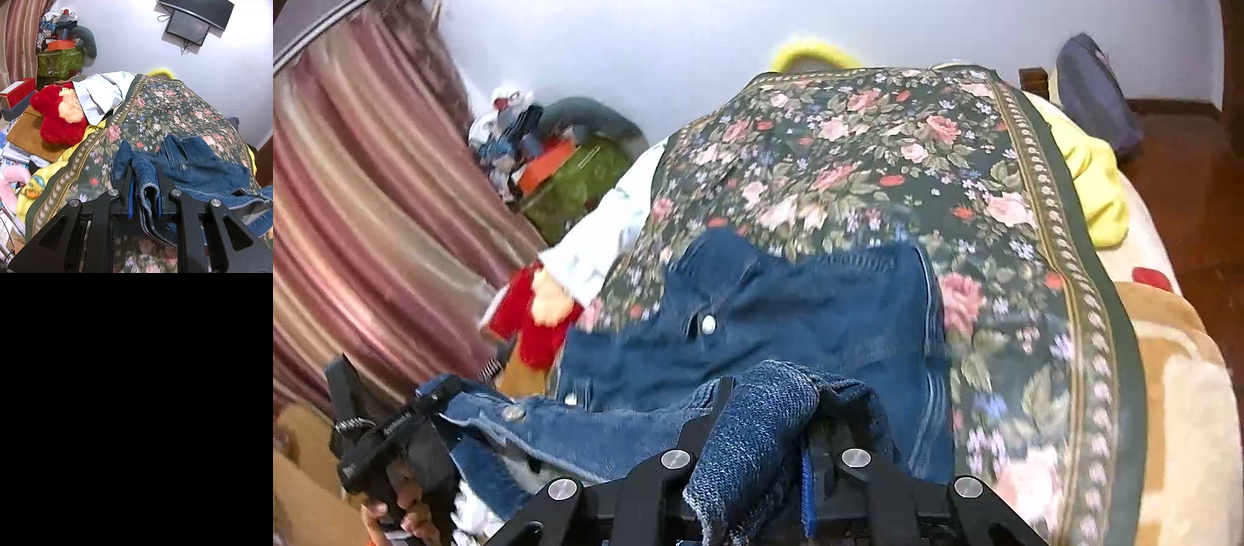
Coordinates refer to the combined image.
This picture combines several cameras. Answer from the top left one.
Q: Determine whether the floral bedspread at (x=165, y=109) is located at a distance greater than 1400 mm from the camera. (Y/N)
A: N
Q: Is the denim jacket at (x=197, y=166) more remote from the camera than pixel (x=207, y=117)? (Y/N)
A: N
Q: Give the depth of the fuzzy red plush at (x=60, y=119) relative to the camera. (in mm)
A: The depth is 370 mm.
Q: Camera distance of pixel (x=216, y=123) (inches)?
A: Approximately 24.7 in.
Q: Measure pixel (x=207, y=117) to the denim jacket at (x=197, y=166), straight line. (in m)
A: About 0.420 m.
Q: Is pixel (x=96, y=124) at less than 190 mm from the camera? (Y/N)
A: N
